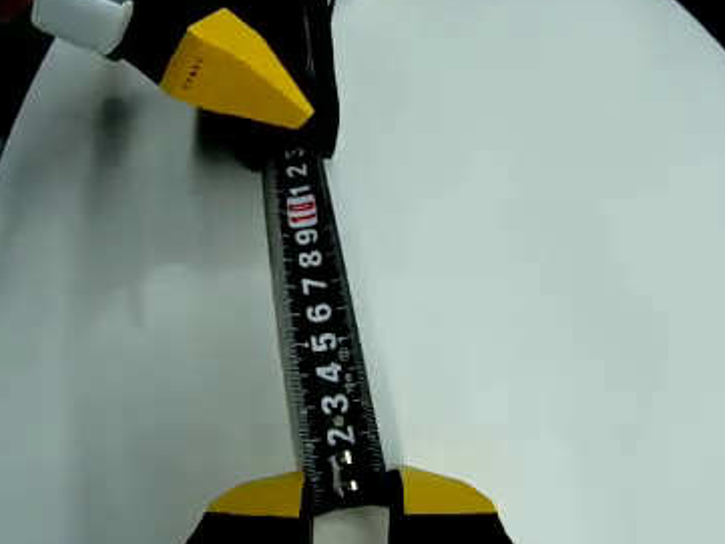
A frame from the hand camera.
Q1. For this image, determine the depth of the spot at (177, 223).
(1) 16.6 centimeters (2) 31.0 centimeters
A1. (1)

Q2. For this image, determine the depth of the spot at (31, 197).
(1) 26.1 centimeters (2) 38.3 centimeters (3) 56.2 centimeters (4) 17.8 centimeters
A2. (4)

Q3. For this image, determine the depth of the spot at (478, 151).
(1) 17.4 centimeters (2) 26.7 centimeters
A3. (1)

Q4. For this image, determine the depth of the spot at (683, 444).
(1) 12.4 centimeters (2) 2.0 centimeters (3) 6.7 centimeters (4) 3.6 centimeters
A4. (1)

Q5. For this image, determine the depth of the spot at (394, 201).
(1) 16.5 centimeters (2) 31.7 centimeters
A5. (1)

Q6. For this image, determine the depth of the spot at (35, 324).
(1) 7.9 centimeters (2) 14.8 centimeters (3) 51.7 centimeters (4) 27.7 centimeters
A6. (2)

